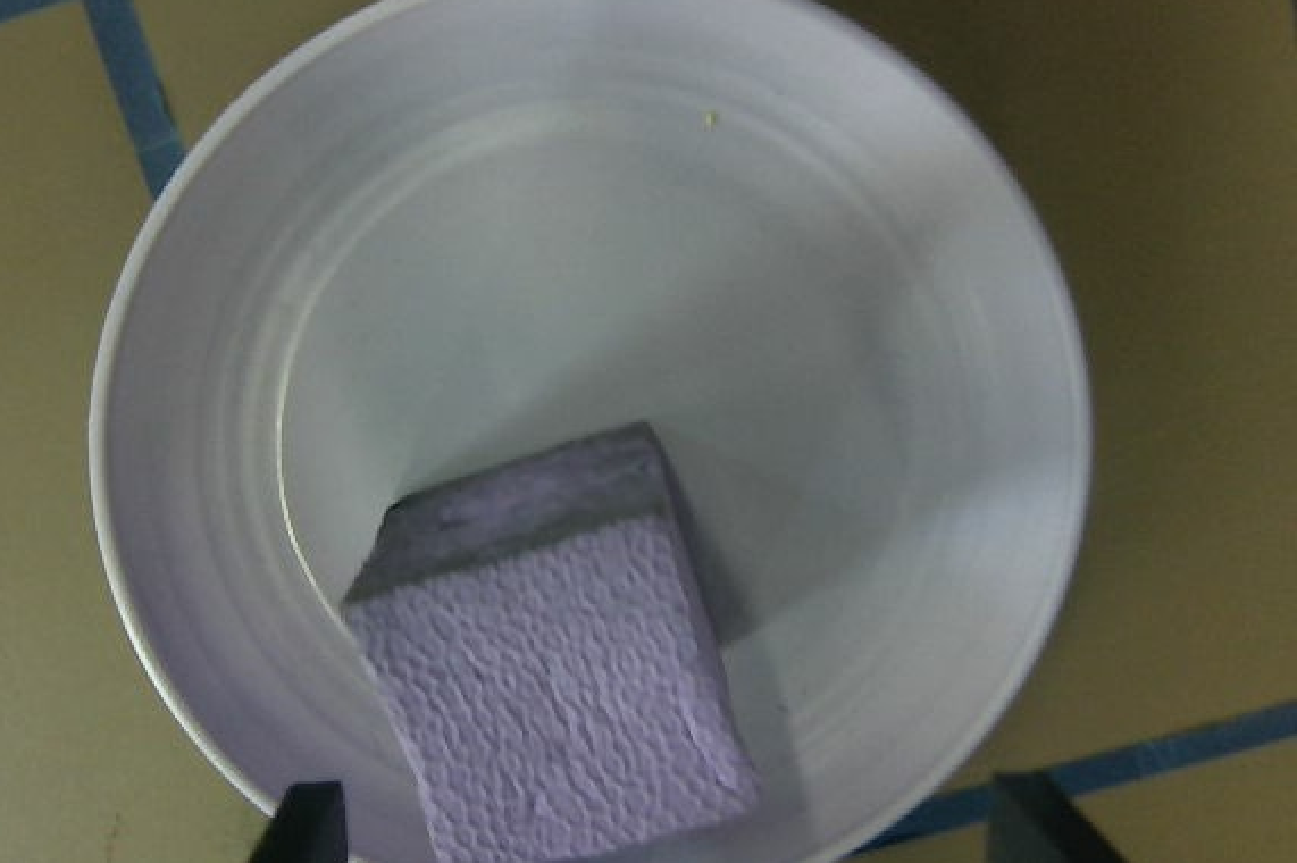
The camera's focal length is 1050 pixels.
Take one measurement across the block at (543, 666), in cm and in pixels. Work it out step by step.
True span ≈ 8.0 cm
Opposite edges: (486, 471), (600, 856)
Apparent span = √((600 − 486)² + (856 − 471)²) = 402 px
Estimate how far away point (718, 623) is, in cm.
23.9
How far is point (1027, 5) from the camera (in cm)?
21.7
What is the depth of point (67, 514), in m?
0.236
